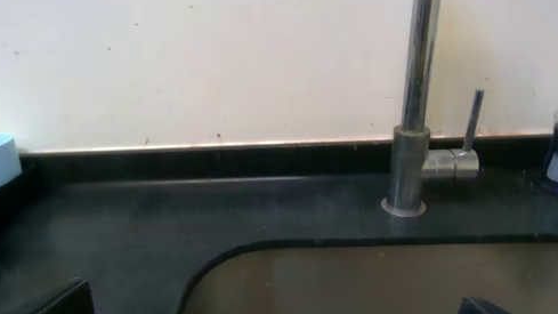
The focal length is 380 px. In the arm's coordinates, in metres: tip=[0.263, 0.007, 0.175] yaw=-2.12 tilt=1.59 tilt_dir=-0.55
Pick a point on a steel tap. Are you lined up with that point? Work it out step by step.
Steel tap: at (415, 94)
Going straight down, the gripper lands: below the picture
Error right in the picture ≈ 0.135 m
Error up in the picture ≈ 0.301 m
Picture right, in the arm's axes = (cos(yaw), sin(yaw)) = (cos(-2.12), sin(-2.12)) = (-0.522, -0.853)
Picture up, in the arm's axes = (-sin(yaw), cos(yaw)) = (0.853, -0.522)
Move = error right × picture right + error up × picture up = 0.135 × (-0.522, -0.853) + 0.301 × (0.853, -0.522) = (0.186, -0.272) m
Target = tip + move = (0.263, 0.007) + (0.186, -0.272) = (0.449, -0.265) m
Distance to move = √(0.186² + (-0.272)²) = 0.330 m
Lined up (within 0.02 m)? 0.330 ≥ 0.02, so no
